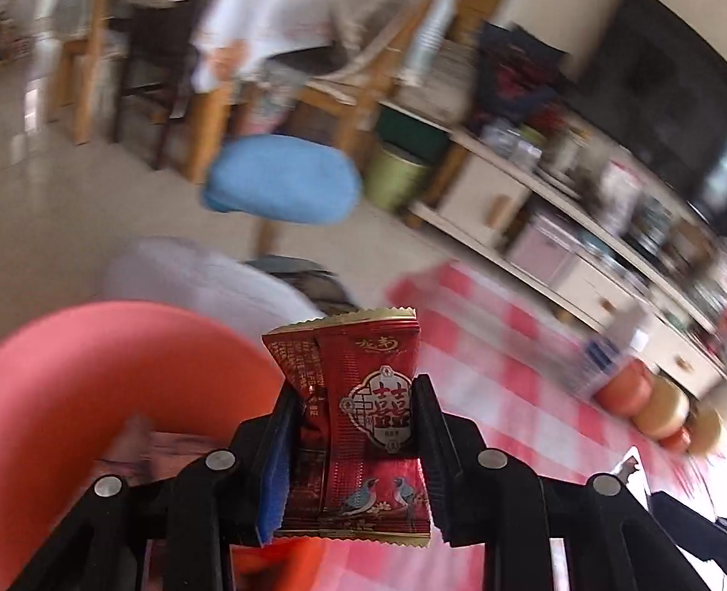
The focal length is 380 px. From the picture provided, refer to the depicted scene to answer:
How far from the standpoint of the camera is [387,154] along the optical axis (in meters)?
1.449

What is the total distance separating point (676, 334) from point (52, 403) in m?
1.917

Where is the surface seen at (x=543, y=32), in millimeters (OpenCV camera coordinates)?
(740, -1074, 1176)

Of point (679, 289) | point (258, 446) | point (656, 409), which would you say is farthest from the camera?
point (679, 289)

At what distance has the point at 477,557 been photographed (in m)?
0.214

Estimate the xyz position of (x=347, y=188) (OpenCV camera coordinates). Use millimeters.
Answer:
(-26, -178, 624)

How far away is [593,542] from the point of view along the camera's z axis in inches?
2.04

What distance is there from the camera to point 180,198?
114.0 cm

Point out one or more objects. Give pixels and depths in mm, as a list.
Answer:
- red foil snack wrapper (359, 426): 103 mm
- pink plastic bowl (47, 408): 169 mm

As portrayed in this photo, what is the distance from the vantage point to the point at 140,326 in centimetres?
20.2

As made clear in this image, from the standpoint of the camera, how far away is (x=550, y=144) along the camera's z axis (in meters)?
1.275

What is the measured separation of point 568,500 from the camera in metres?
0.065

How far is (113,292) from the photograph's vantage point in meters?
0.296

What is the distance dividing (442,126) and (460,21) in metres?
0.523

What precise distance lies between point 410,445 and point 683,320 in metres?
1.831

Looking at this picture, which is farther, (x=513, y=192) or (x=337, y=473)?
(x=513, y=192)

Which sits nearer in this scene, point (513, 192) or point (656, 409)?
point (656, 409)

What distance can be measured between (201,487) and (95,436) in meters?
0.209
